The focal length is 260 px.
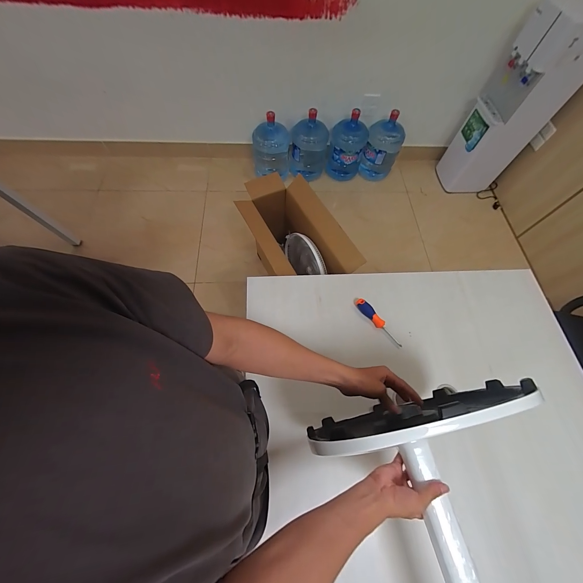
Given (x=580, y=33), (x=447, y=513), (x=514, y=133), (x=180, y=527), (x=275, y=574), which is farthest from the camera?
(x=514, y=133)

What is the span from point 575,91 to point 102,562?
7.547 feet

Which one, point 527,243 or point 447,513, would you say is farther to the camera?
point 527,243

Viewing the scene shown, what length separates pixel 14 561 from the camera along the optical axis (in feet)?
0.44

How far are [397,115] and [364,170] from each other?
394mm

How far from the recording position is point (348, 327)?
31.05 inches

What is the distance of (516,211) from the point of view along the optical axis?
1.81m

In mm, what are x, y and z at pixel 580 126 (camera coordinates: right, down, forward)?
(1561, -893, 1401)

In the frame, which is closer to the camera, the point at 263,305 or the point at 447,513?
the point at 447,513

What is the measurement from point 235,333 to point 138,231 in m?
1.72

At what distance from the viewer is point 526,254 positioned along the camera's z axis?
1780 millimetres

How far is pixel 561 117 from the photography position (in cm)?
147.2

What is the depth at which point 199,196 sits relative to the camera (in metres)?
1.87

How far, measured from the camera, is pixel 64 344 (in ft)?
0.64

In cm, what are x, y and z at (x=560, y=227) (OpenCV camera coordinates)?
(160.9, -38.1, 154.9)

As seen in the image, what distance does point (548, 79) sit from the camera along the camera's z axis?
1.29 metres

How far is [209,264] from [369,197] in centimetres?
127.5

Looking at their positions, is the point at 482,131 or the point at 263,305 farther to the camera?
the point at 482,131

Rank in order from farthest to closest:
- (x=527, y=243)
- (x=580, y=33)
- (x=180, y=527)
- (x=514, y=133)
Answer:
(x=527, y=243) → (x=514, y=133) → (x=580, y=33) → (x=180, y=527)

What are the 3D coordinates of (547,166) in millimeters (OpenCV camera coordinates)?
(1553, -756, 1570)

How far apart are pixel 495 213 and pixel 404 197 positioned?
0.70 metres

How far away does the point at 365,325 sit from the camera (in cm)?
78.7

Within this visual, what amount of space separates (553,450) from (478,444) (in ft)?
0.63
